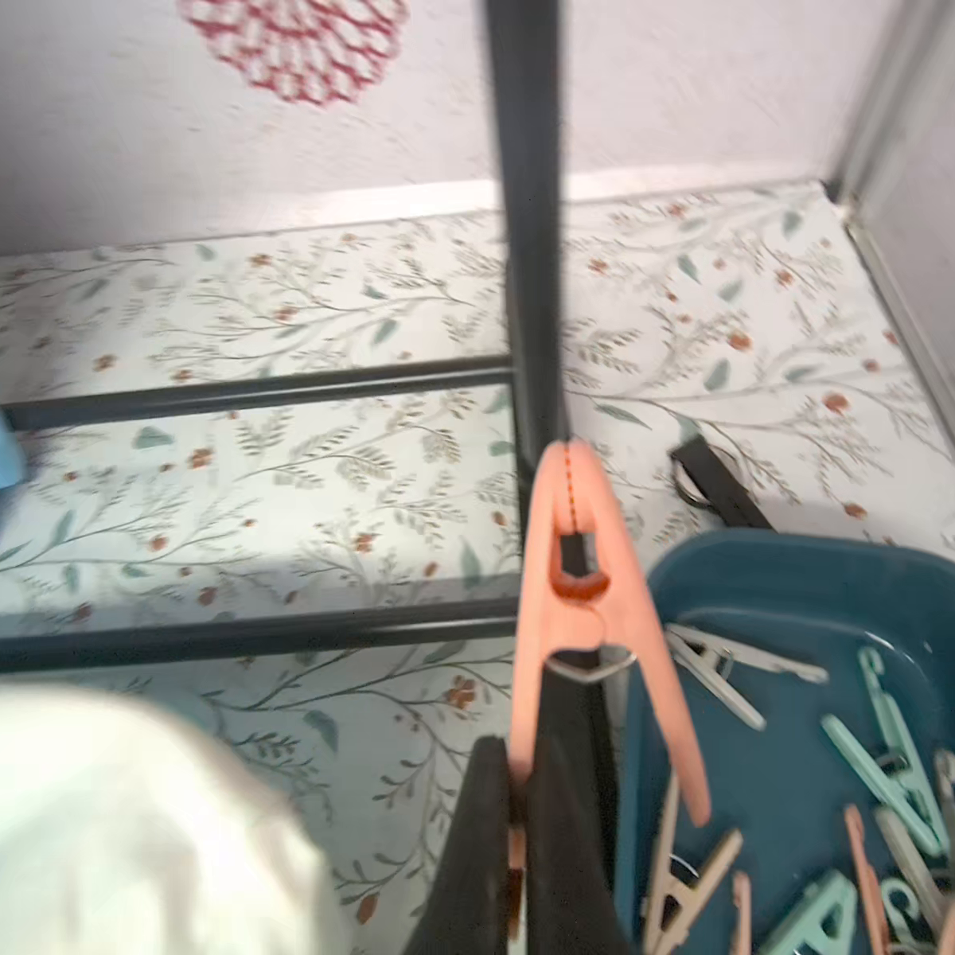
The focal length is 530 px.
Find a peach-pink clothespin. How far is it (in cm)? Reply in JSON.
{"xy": [563, 502], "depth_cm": 10.7}
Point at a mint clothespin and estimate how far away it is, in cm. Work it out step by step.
Position in the image: (903, 787)
Edge pixels: (854, 770), (915, 746)
Span in the image = sqrt((915 - 854)^2 + (770 - 746)^2) = 66 px
Real span: about 3.0 cm
Depth = focal length * real span / span in the image = 530 * 3.0 / 66 = 24.1 cm
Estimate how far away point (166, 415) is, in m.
0.395
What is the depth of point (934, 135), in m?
0.404
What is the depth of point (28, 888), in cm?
15.9
